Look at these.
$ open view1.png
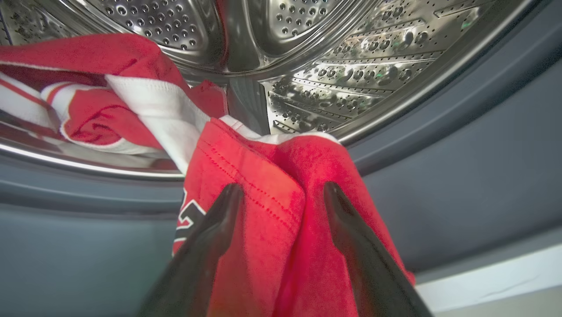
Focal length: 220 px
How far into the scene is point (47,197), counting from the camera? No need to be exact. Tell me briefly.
Around 125 millimetres.

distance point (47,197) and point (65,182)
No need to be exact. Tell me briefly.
approx 13 millimetres

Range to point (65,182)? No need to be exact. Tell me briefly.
It's roughly 130 millimetres from the lens.

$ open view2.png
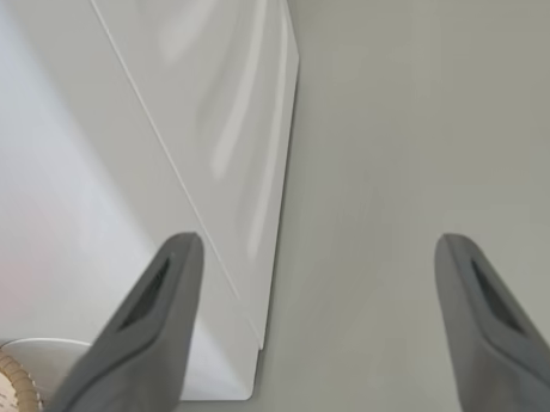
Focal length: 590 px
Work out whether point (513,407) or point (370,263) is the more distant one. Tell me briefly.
I'd go with point (370,263).

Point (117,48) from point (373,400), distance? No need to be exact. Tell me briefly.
Looks like 318 millimetres.

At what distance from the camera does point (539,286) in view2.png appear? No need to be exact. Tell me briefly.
Approximately 468 millimetres.

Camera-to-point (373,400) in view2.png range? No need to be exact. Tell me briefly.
About 443 millimetres.

